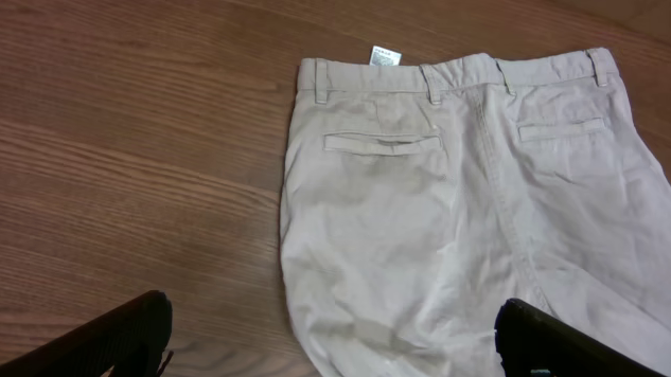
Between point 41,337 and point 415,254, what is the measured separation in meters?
0.373

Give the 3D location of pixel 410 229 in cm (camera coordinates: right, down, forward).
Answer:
(8.7, 4.7, 39.7)

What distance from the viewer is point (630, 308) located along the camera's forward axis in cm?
43.5

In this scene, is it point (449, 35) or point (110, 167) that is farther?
point (449, 35)

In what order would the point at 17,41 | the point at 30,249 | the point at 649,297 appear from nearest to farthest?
the point at 30,249 → the point at 17,41 → the point at 649,297

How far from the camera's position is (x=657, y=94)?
506 millimetres

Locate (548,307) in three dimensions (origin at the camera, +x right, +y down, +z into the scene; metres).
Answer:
(0.259, 0.145, 0.414)

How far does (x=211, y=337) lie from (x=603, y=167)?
535 millimetres

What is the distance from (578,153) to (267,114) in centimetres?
41.3

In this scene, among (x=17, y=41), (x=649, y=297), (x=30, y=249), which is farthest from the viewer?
(x=649, y=297)

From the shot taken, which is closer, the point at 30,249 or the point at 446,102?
the point at 30,249

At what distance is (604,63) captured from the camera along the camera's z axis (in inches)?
19.55

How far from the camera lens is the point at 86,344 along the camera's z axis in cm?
6.5

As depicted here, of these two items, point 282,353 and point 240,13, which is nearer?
point 282,353

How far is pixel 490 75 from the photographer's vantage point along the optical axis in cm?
45.6

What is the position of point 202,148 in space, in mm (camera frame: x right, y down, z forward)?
(-142, -43, 369)

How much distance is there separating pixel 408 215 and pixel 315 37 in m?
0.241

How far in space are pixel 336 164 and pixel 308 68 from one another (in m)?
0.121

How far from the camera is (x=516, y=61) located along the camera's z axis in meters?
0.467

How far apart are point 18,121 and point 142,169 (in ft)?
0.415

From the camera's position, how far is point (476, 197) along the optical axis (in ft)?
1.380

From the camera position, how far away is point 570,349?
6.7 centimetres

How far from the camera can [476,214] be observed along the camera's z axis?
1.367 ft
